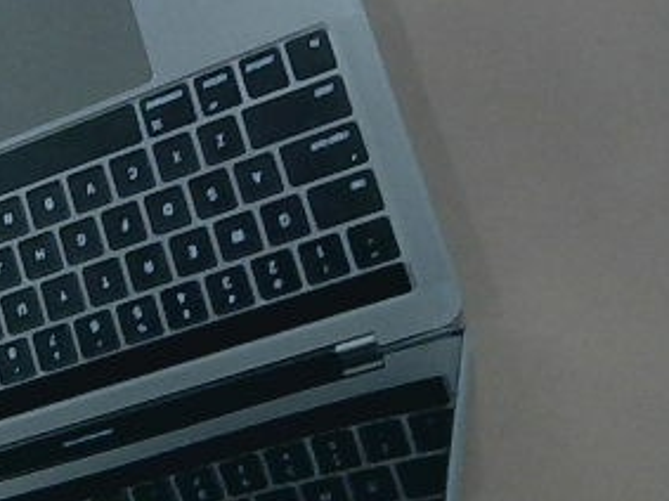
Point (x=322, y=57) — depth in cm? Answer: ~40.8 cm
Work out how far point (x=98, y=36) is from the camera's viewpoint. (Unit: cm) Answer: ~42.7 cm
Let me know whether point (x=301, y=72) is farther from the camera than 100 cm. Answer: no
Range to point (x=284, y=367) in cm? Answer: ~40.7 cm
What distance is point (x=8, y=469) from the camera at in cm? Answer: ~42.7 cm
Report the depth value at point (x=105, y=466). (Unit: cm) Answer: ~39.3 cm
How far is point (x=511, y=116) from where the picture was taken in cm? Answer: ~40.2 cm
